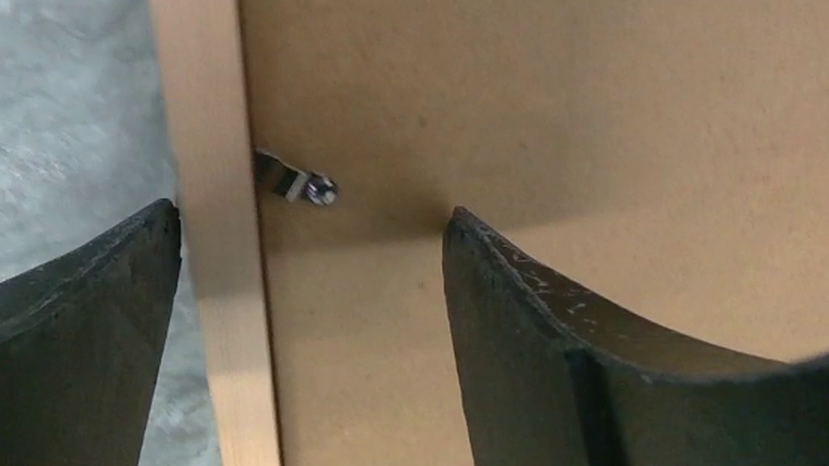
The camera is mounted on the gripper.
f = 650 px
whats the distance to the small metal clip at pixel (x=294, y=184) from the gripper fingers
0.8 cm
